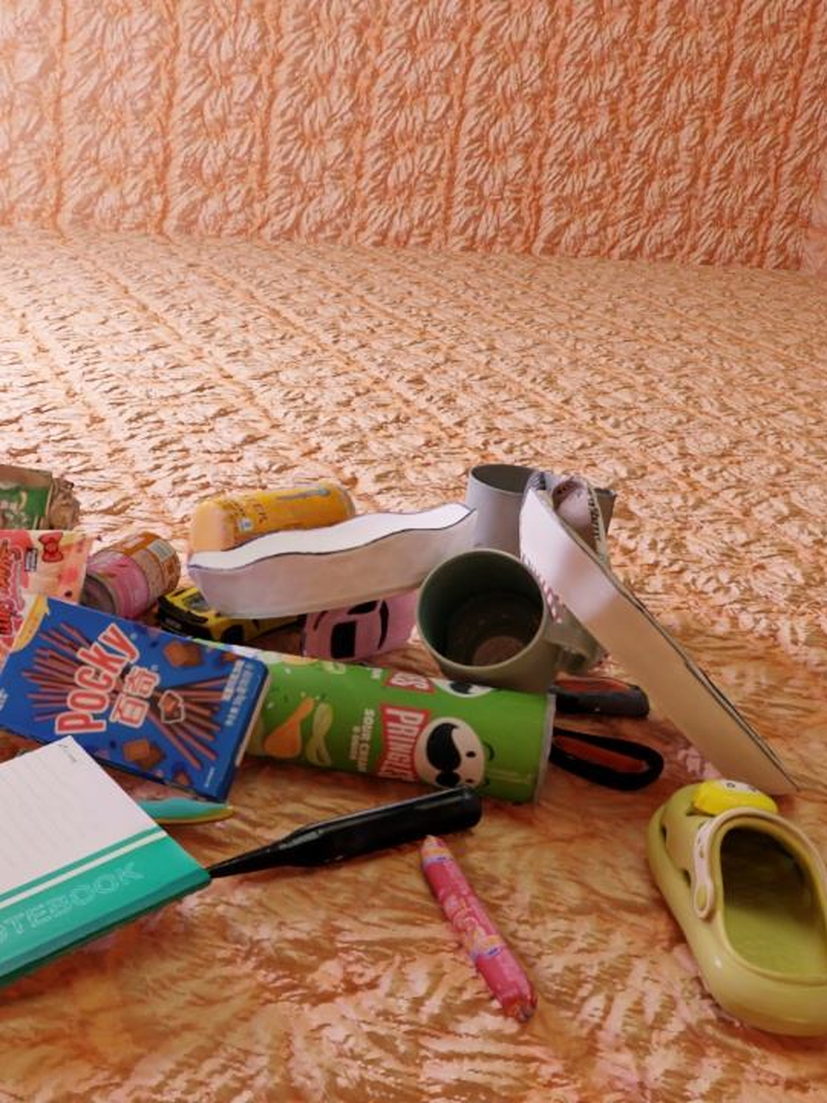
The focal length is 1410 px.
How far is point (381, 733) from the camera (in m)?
0.842
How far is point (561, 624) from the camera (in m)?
1.048
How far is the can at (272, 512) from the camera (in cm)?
121.4
